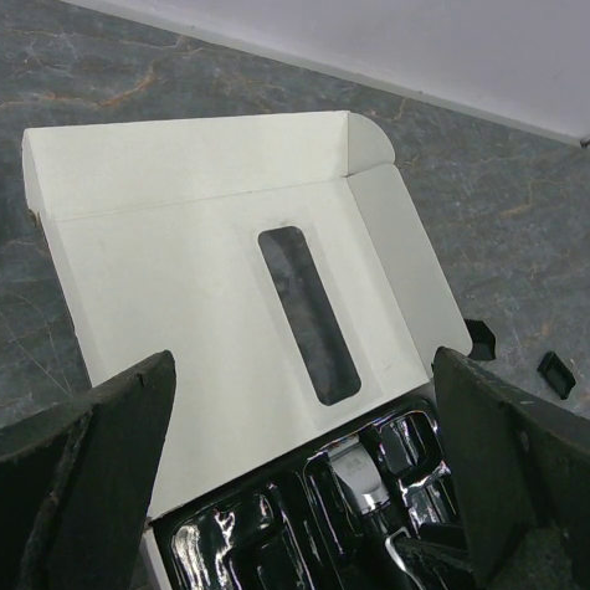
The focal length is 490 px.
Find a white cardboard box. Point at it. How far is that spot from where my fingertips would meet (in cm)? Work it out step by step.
Where the fingertips would meet: at (303, 361), depth ≈ 14.9 cm
White cardboard box: at (154, 210), depth ≈ 36.4 cm
Ahead = object depth − fingertip depth = 36.4 − 14.9 = 21.5 cm
Right of the fingertips ≈ -11.4 cm
Down from the fingertips ≈ -8.6 cm
Total distance = √(ahead² + right² + down²) = √(21.5² + (-11.4)² + (-8.6)²) = 25.8 cm
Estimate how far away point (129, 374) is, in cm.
11.9
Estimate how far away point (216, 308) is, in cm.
36.4
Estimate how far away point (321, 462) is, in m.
0.382
